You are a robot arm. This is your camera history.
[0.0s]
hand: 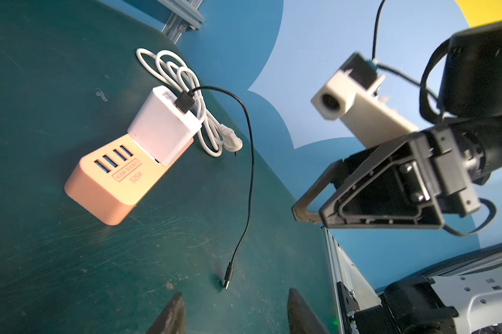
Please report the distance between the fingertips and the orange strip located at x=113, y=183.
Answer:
11.6 cm.
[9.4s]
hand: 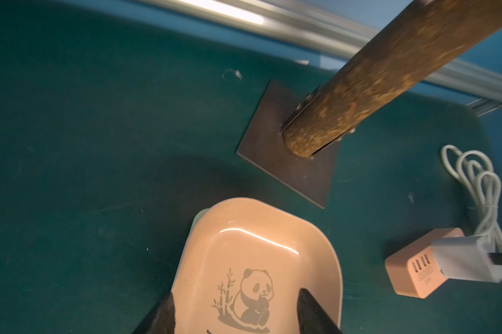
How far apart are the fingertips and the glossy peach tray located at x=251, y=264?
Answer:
9.3 cm.
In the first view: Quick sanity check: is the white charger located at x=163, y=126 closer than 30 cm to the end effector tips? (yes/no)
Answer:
Yes.
